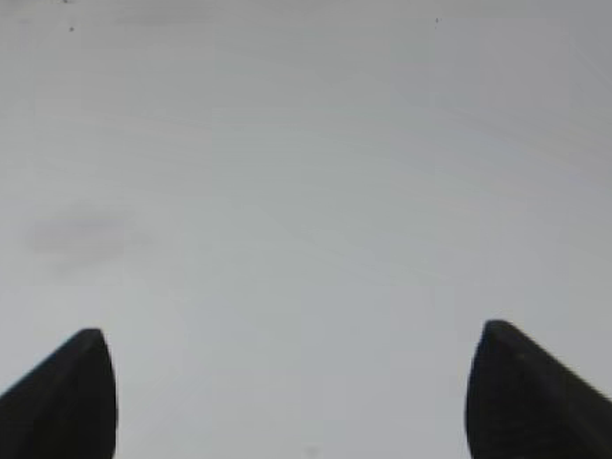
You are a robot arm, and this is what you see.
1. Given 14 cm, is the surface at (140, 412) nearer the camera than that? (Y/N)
N
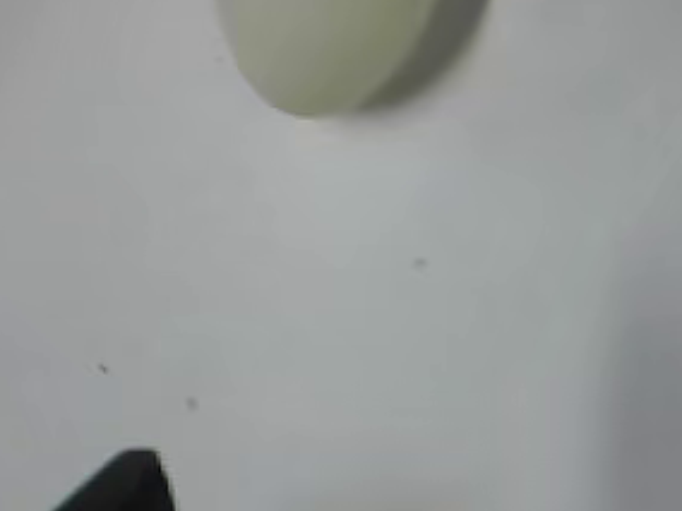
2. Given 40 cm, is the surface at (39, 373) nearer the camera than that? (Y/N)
Y
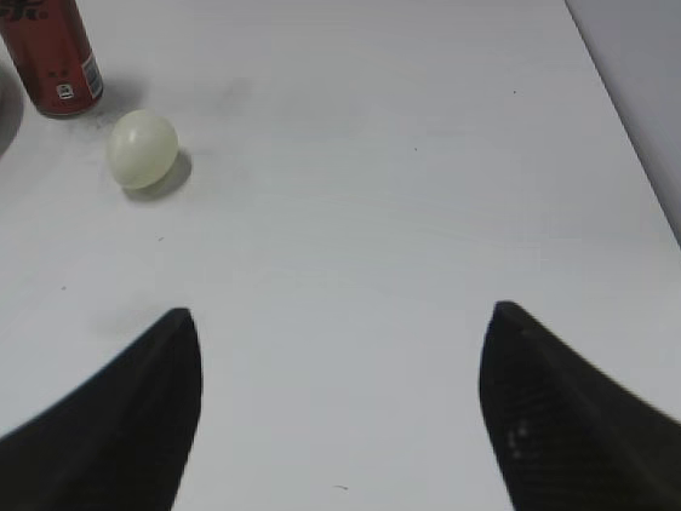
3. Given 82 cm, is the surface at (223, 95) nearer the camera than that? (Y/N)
Y
